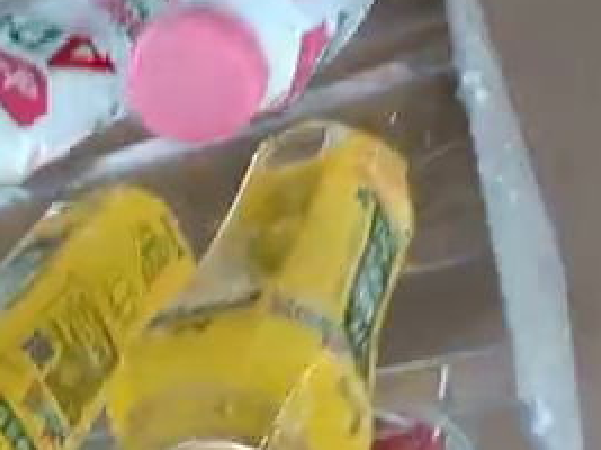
distance from camera to the Rock Sugar Pear bottles located at x=268, y=318? (Unit: centimetres) Tell me briefly.
Answer: Somewhere near 21.8 cm.
How far is the spot at pixel x=147, y=275 away from the Rock Sugar Pear bottles located at x=268, y=318? (Unit: centimetres) Tell me briefly.
Answer: Roughly 15.1 cm in a straight line.
The spot at pixel x=552, y=237 is how far from the camera? (Unit: centimetres) Tell me briefly.
Answer: 45.9 cm, roughly.
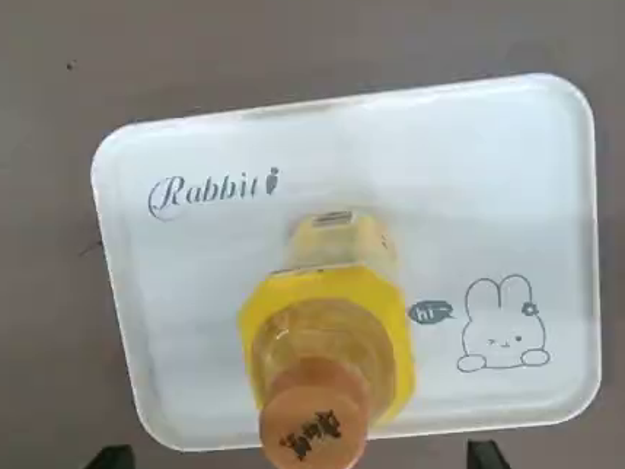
distance from camera to the orange cap located at x=313, y=437? (Unit: centimetres) Tell me briefly.
Answer: Somewhere near 14.7 cm.
How far is the spot at pixel x=63, y=227 away from the spot at pixel x=570, y=80? (Unit: centimetres) Tell me briefly.
Answer: Roughly 33.2 cm in a straight line.
The spot at pixel x=570, y=80 is how far from the camera? (Unit: centimetres) Tell me briefly.
Answer: 32.9 cm, roughly.
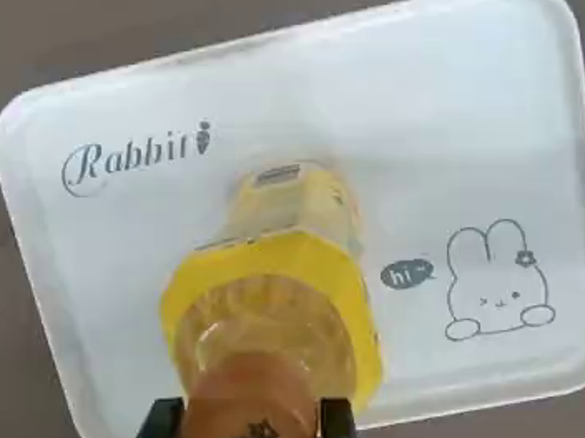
distance from camera to the flat cream square tray located at x=128, y=281? (Unit: centimetres) Tell me briefly.
Answer: Somewhere near 36.0 cm.
How far is the flat cream square tray located at x=128, y=281 away from the spot at pixel x=49, y=435? (Unit: centimetres) Tell me briefly.
Answer: Roughly 11.3 cm in a straight line.
The spot at pixel x=469, y=420 is how far from the camera? (Unit: centimetres) Tell me briefly.
Answer: 36.8 cm, roughly.
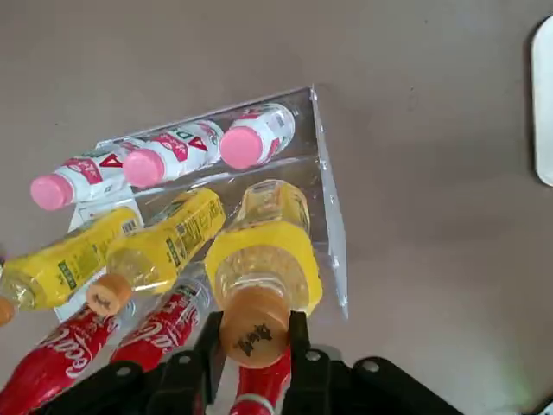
distance from camera to the spot at pixel x=198, y=272? (Unit: centimetres) Tell me briefly.
Answer: Somewhere near 39.2 cm.
How far is the Rock Sugar Pear located at x=258, y=258 away from the spot at pixel x=198, y=272? (Unit: centimetres) Tell me briefly.
Answer: Roughly 24.8 cm in a straight line.
The Rock Sugar Pear located at x=258, y=258 is how far from the camera? (Unit: centimetres) Tell me briefly.
Answer: 16.4 cm, roughly.
